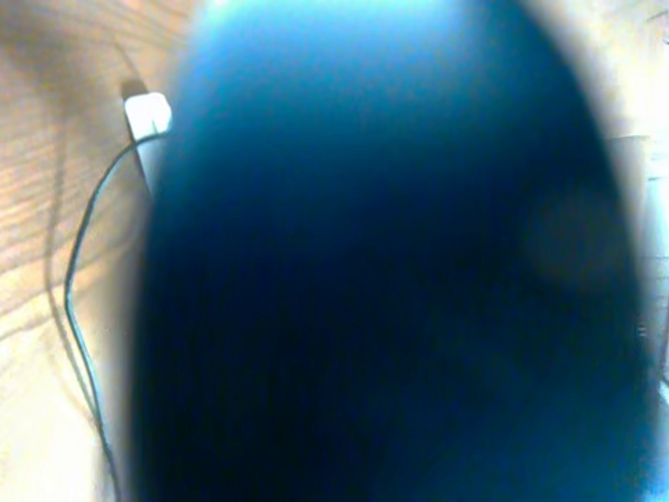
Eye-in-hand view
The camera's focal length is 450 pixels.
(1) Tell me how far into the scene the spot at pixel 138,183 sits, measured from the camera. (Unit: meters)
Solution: 0.484 meters
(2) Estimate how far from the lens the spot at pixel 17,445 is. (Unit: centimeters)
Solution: 28.7 centimeters
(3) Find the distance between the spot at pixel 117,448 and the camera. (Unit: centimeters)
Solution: 39.1 centimeters
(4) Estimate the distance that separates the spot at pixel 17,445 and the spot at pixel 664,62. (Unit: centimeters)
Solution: 103.3 centimeters
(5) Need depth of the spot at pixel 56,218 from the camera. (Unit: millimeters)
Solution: 348 millimeters
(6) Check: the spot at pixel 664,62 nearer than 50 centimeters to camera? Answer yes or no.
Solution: No
